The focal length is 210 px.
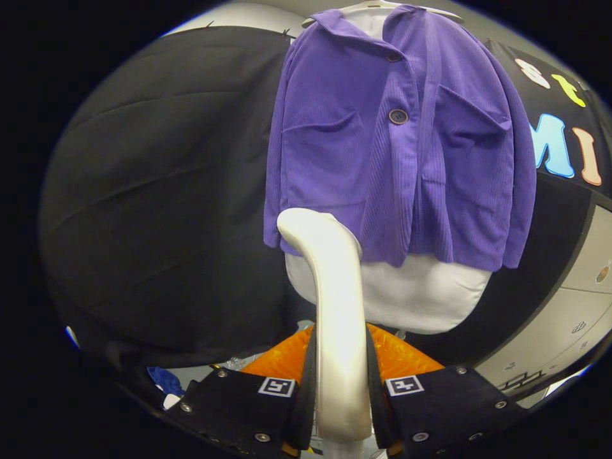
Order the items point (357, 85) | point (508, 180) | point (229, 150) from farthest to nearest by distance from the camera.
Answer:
1. point (229, 150)
2. point (357, 85)
3. point (508, 180)

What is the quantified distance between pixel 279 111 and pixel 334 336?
39.2 cm

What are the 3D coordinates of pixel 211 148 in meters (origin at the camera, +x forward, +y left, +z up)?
(0.717, 0.390, 0.369)

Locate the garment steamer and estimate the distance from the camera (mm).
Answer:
(333,306), 112 mm

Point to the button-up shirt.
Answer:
[397,140]

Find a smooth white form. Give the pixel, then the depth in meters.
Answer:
(429,293), 0.235 meters

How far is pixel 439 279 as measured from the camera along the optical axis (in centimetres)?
22.2

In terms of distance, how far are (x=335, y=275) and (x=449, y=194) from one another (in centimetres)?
17.8

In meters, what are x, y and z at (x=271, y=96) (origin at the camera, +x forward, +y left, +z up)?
(0.790, 0.197, 0.718)

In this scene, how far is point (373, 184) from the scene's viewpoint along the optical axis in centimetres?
23.8

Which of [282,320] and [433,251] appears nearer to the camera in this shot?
[433,251]

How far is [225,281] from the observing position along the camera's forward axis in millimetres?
896

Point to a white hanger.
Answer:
(371, 8)

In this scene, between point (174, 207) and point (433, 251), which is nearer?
point (433, 251)

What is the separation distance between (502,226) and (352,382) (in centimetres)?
23.6

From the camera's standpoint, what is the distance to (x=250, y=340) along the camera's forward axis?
1009 mm

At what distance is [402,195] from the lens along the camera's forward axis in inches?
7.31

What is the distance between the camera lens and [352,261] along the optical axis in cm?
13.9

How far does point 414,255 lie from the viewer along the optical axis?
23.3 cm

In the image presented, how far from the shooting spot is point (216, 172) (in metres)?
0.766

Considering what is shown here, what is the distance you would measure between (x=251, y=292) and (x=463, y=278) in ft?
3.117
